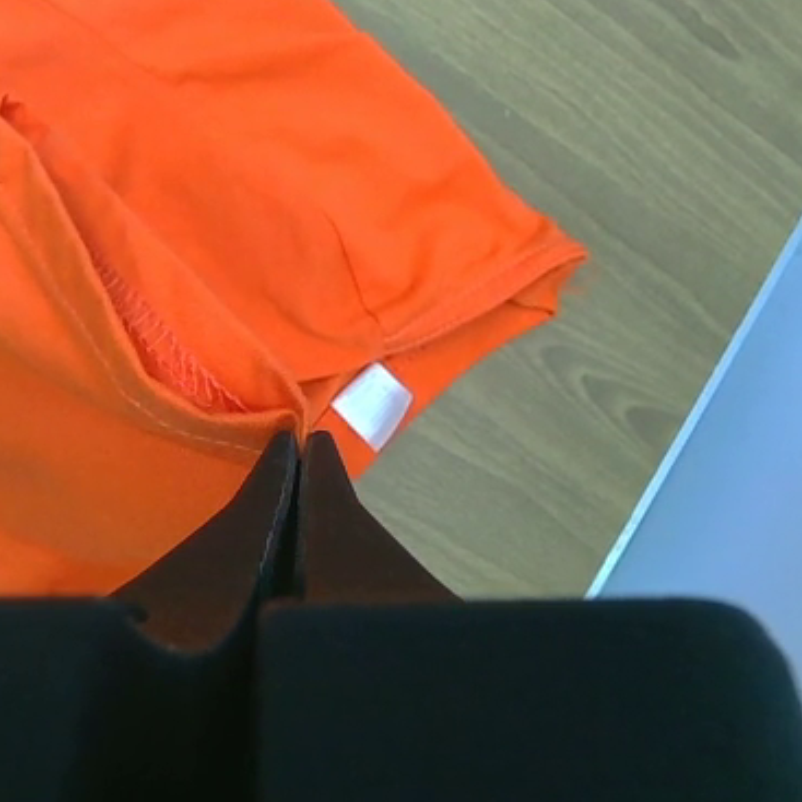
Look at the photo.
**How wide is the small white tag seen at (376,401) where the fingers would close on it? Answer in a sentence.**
My estimate is 2.6 centimeters.

